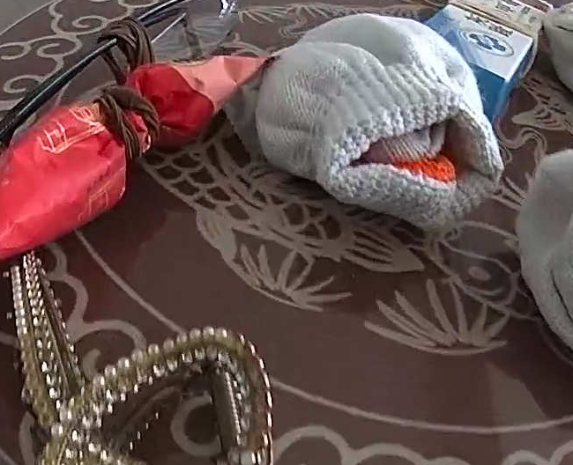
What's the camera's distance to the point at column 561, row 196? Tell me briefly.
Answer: Approximately 0.138 m.
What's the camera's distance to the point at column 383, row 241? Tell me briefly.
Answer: Approximately 0.160 m.
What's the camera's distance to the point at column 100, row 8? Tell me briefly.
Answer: Approximately 0.237 m.
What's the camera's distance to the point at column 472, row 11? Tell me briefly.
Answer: Approximately 0.227 m.
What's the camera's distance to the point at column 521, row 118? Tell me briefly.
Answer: Approximately 0.221 m.
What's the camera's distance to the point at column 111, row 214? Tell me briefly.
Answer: Approximately 0.153 m.
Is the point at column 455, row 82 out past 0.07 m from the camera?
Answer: yep
